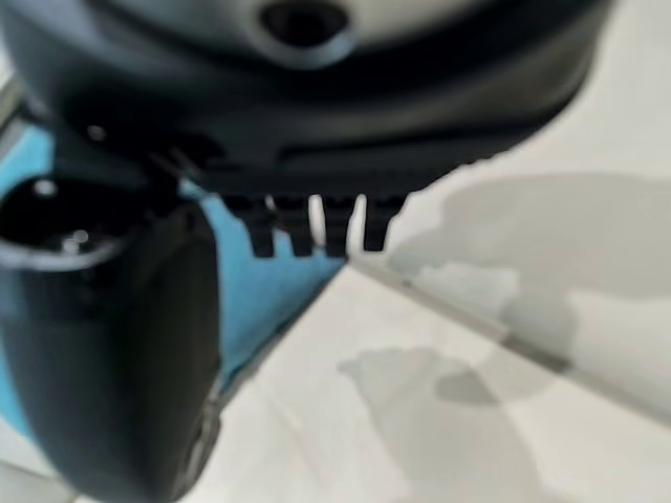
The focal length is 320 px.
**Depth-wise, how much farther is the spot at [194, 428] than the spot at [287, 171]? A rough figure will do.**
4 centimeters

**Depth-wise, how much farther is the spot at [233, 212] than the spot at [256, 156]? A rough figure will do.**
4 centimeters

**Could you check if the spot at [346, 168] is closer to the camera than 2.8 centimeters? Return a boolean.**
False

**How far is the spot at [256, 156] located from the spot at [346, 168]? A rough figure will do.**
2 centimeters

